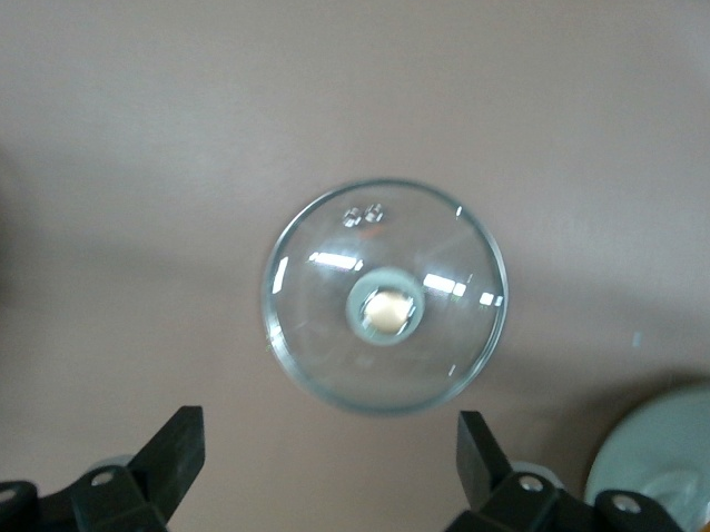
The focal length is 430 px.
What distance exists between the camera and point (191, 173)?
421 millimetres

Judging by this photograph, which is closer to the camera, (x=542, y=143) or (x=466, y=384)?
(x=542, y=143)

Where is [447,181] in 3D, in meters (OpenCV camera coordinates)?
(0.090, -0.081, 0.419)

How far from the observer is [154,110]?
415 mm

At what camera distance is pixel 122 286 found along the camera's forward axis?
0.435 m

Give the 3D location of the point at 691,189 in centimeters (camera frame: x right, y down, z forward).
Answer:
(32.9, -7.4, 41.6)

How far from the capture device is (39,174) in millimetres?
423

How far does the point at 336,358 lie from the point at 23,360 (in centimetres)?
32.4

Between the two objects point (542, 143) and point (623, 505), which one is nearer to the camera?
point (623, 505)

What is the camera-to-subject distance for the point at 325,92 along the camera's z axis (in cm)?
41.0

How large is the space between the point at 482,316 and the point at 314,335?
171mm

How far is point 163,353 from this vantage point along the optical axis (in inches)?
17.40

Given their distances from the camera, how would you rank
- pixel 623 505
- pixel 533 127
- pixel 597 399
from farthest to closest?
pixel 597 399 > pixel 533 127 > pixel 623 505

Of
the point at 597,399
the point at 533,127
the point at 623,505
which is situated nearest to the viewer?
the point at 623,505

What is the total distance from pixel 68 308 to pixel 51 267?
0.044 meters

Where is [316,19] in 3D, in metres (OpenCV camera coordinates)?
(-0.036, -0.230, 0.402)

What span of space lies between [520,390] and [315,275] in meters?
0.242

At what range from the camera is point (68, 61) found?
1.347 feet

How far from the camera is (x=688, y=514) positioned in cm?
32.8

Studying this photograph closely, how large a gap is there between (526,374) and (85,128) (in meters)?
0.503

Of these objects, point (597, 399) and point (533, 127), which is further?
point (597, 399)

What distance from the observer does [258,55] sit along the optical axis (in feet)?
1.335

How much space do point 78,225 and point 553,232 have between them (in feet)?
1.547
